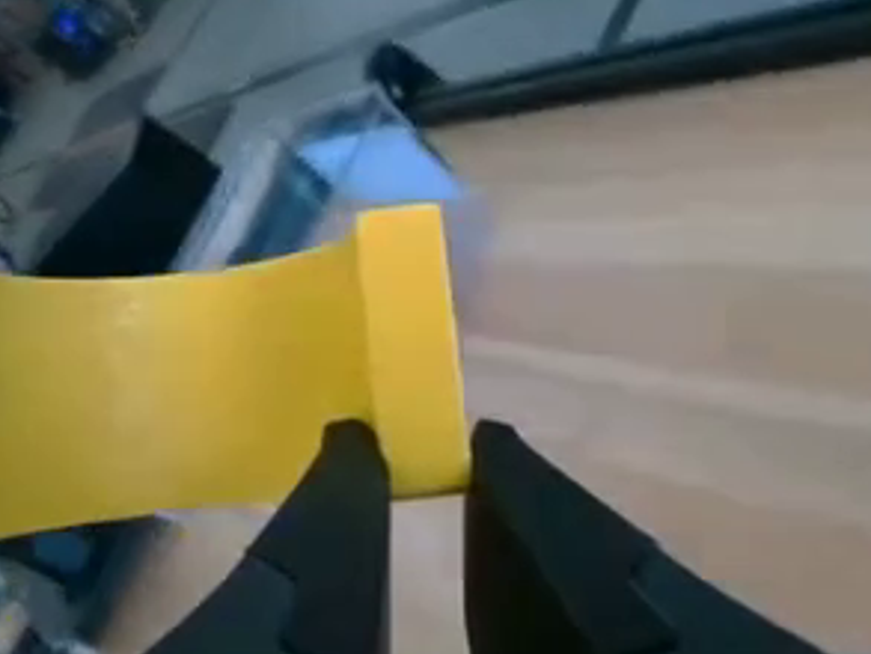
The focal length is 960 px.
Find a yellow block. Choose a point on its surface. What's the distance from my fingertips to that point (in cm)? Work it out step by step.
Where the fingertips would meet: pixel (434, 460), depth: about 10.9 cm
Yellow block: pixel (111, 399), depth: about 11.8 cm
Forward = object depth - fingertip depth = 11.8 - 10.9 = 0.9 cm
Right of the fingertips: about -3.9 cm
Down from the fingertips: about -0.6 cm
Straight-line distance = sqrt(forward^2 + right^2 + down^2) = sqrt(0.9^2 + (-3.9)^2 + (-0.6)^2) = 4.0 cm
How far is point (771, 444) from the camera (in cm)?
33.4
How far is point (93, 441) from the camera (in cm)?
11.8
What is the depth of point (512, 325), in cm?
47.9
